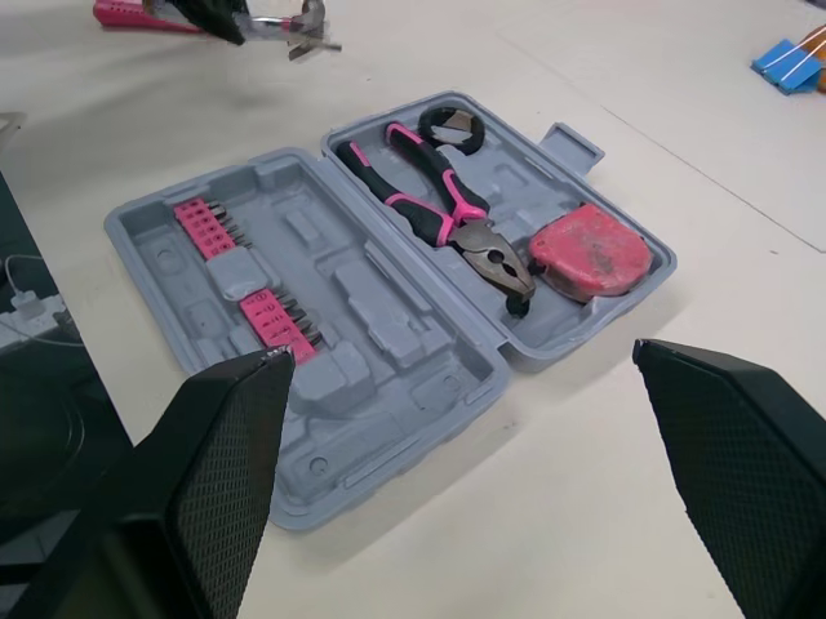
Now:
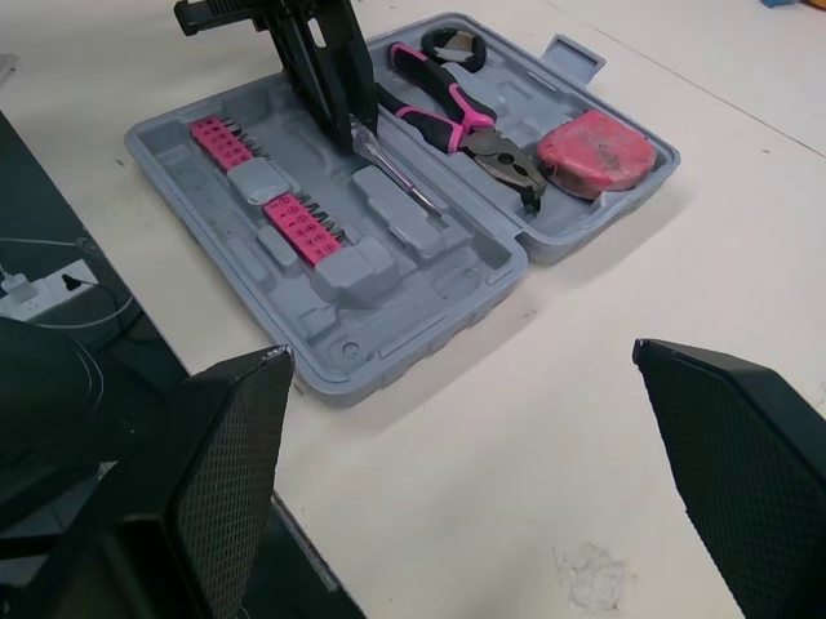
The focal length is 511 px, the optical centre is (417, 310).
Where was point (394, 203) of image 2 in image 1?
[375, 302]
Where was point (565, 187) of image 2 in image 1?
[557, 287]
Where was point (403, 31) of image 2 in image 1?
[401, 110]
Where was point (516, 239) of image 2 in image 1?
[500, 350]
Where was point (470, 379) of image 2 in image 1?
[441, 507]
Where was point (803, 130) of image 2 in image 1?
[807, 226]
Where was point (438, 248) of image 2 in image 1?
[417, 356]
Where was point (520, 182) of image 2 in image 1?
[508, 283]
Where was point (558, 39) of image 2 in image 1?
[557, 127]
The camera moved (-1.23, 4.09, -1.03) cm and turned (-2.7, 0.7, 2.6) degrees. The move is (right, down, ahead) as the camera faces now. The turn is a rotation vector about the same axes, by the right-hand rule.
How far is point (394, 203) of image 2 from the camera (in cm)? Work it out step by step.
Match in image 1: (375, 302)
Lens distortion: small
Corrected for the turn = (375, 302) rotated by (2.7, -0.7, -2.6) degrees = (368, 280)
Parallax in y = 280 - 203 = 77 px
Pixels from centre = 280 - 310 = -30 px
Depth = (focal length * move down - pixels from centre * move ahead) / parallax = (511 * 4.09 - (-30) * (-1.03)) / 77 = (2089.99 - 30.9) / 77 = 2059.09 / 77 = 26.7 cm
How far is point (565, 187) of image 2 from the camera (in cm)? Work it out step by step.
Match in image 1: (557, 287)
Lens distortion: small
Corrected for the turn = (557, 287) rotated by (2.7, -0.7, -2.6) degrees = (549, 257)
Parallax in y = 257 - 187 = 70 px
Pixels from centre = 257 - 310 = -53 px
Depth = (focal length * move down - pixels from centre * move ahead) / parallax = (511 * 4.09 - (-53) * (-1.03)) / 70 = (2089.99 - 54.59) / 70 = 2035.4 / 70 = 29.1 cm
